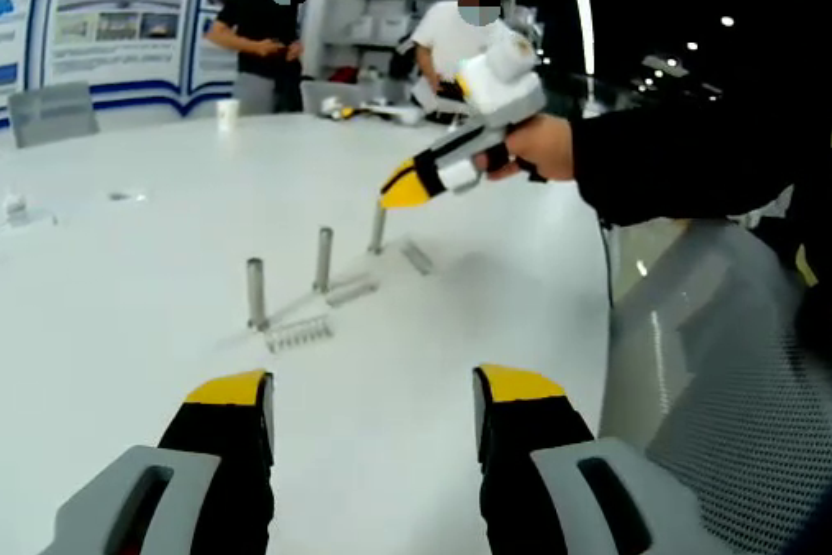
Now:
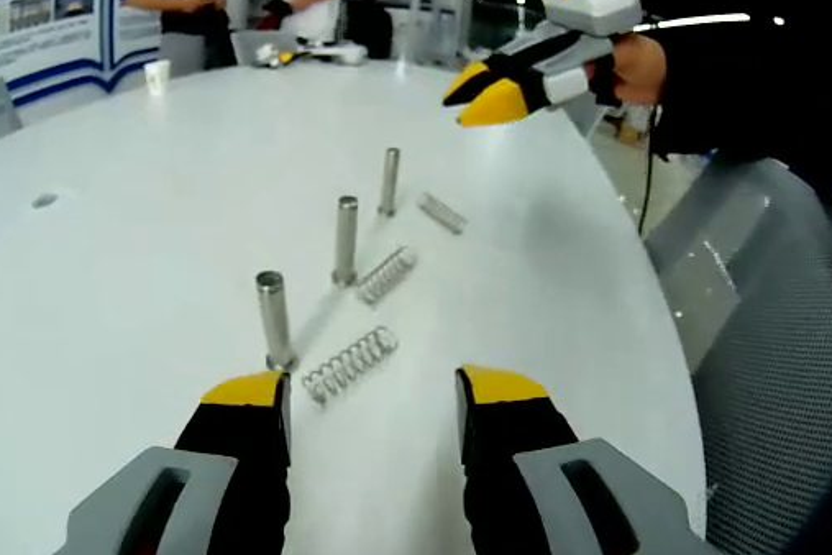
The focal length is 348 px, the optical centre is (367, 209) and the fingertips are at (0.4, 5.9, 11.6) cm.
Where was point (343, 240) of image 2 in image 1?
[322, 260]
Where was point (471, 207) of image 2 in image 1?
[444, 257]
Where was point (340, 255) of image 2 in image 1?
[319, 271]
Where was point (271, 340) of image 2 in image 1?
[251, 305]
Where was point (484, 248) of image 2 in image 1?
[448, 287]
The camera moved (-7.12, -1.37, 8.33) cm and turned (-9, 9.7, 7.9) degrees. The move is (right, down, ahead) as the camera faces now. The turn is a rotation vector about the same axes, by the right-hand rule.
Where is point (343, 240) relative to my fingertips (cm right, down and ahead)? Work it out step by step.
In image 1: (322, 260)
Lens distortion: small
With the camera's turn undone = (322, 260) rotated by (9, -9.7, -7.9) degrees = (265, 216)
Parallax in x = 265 - 343 = -78 px
Pixels from centre = 265 - 367 = -102 px
Depth = (focal length · move right - pixels from centre · move ahead) / parallax = (348 · (-7.12) - (-102) · 8.33) / (-78) = (-2477.76 - (-849.66)) / (-78) = -1628.1 / (-78) = 20.9 cm
Right of the camera = (x - centre x) · depth / focal length = (343 - 367) · 20.9 / 348 = -1.4 cm
Down from the camera = (y - centre y) · depth / focal length = (240 - 209) · 20.9 / 348 = 1.9 cm
From the fingertips = (right, down, depth) - fingertips = (-1.4, 1.9, 20.9) - (0.4, 5.9, 11.6) = (-1.8, -4.0, 9.3) cm
Between the fingers? no
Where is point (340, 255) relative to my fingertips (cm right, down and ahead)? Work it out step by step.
In image 1: (319, 271)
Lens distortion: small
With the camera's turn undone = (319, 271) rotated by (9, -9.7, -7.9) degrees = (264, 227)
Parallax in x = 264 - 340 = -76 px
Pixels from centre = 264 - 367 = -103 px
Depth = (focal length · move right - pixels from centre · move ahead) / parallax = (348 · (-7.12) - (-103) · 8.33) / (-76) = (-2477.76 - (-857.99)) / (-76) = -1619.77 / (-76) = 21.3 cm
Right of the camera = (x - centre x) · depth / focal length = (340 - 367) · 21.3 / 348 = -1.7 cm
Down from the camera = (y - centre y) · depth / focal length = (255 - 209) · 21.3 / 348 = 2.8 cm
From the fingertips = (right, down, depth) - fingertips = (-1.7, 2.8, 21.3) - (0.4, 5.9, 11.6) = (-2.1, -3.1, 9.7) cm
Between the fingers? no
